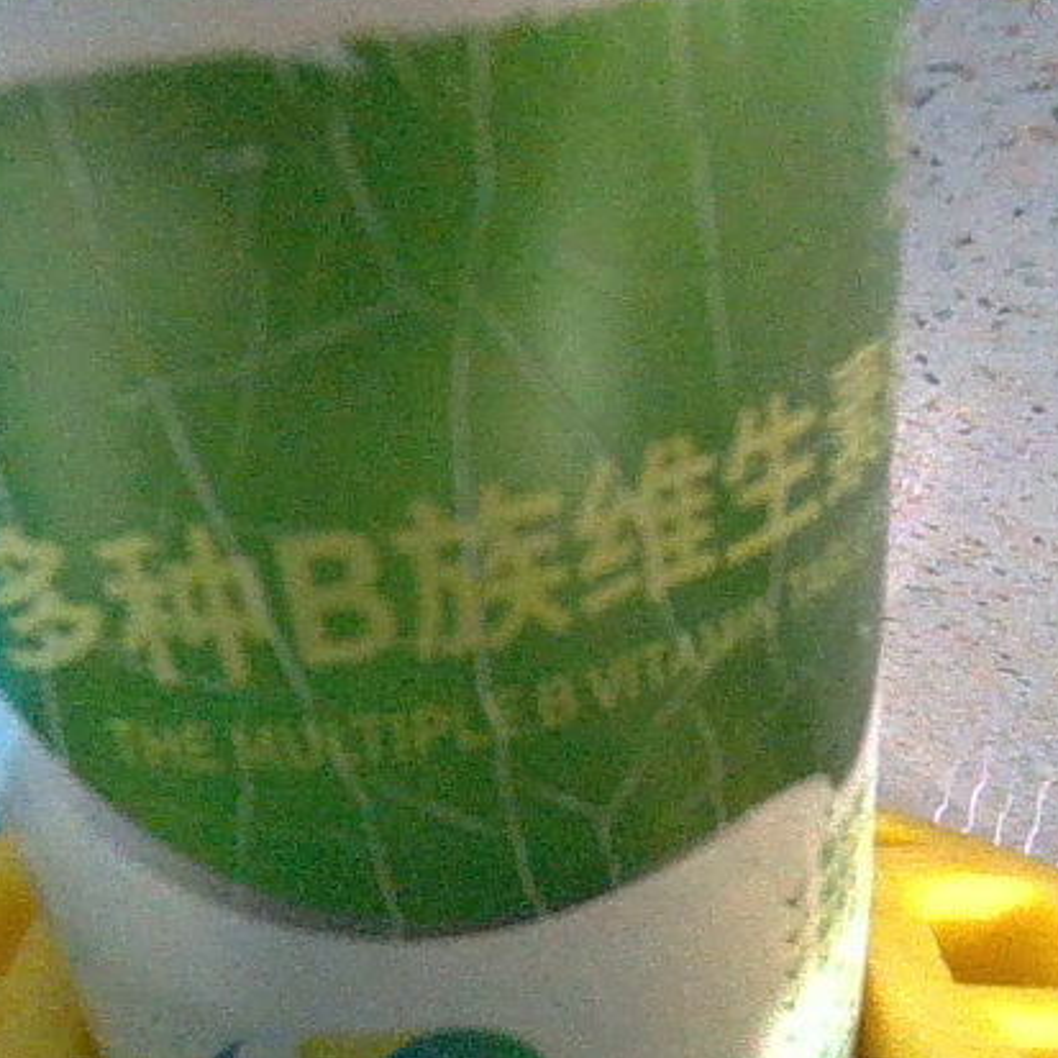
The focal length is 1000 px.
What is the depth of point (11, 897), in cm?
6.9
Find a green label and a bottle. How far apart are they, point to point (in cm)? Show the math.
Green label: pixel (385, 416), depth ≈ 3.8 cm
Bottle: pixel (334, 283), depth ≈ 3.7 cm
Gap in the image plane ≈ 0.5 cm
Depth gap = 3.8 - 3.7 = 0.1 cm
Straight-line distance = √(gap in the image plane² + depth gap²) = √(0.5² + 0.1²) = 0.5 cm
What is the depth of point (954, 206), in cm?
11.0
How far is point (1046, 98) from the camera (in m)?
0.093
